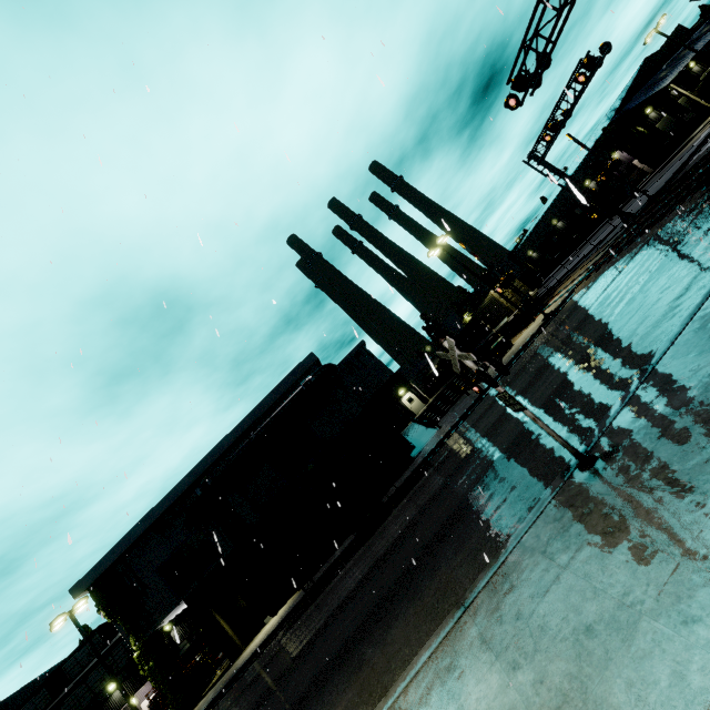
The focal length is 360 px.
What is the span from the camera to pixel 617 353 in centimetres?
872

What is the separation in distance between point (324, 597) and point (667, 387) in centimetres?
1584

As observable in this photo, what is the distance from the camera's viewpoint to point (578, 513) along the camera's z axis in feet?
15.4

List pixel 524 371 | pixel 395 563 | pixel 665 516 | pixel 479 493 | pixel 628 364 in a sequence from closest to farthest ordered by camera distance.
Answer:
1. pixel 665 516
2. pixel 628 364
3. pixel 479 493
4. pixel 395 563
5. pixel 524 371

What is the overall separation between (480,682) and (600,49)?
30.1 metres

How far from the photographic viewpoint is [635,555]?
3.45 metres

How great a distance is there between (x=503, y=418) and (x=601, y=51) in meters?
23.2

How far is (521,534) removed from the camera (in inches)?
213

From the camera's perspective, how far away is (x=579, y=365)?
10500mm

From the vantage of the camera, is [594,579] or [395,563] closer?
[594,579]

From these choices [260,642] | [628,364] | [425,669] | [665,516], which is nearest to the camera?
[665,516]

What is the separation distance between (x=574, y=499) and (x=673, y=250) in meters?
11.1

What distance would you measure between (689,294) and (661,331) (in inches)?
46.8

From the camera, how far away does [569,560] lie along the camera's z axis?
163 inches

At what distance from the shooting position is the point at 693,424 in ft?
13.6

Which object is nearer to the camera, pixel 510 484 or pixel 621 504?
pixel 621 504

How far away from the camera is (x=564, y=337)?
15.3 meters

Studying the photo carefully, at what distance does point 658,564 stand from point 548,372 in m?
10.8

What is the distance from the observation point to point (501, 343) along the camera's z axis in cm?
2691

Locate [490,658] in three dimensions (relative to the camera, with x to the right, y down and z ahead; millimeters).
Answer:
(1531, 3419, 4000)

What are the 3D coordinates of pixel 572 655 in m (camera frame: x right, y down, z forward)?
(1.96, 2.69, 3.19)

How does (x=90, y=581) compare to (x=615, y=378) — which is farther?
(x=90, y=581)

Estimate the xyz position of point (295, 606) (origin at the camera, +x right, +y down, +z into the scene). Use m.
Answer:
(-3.16, 13.37, 18.89)
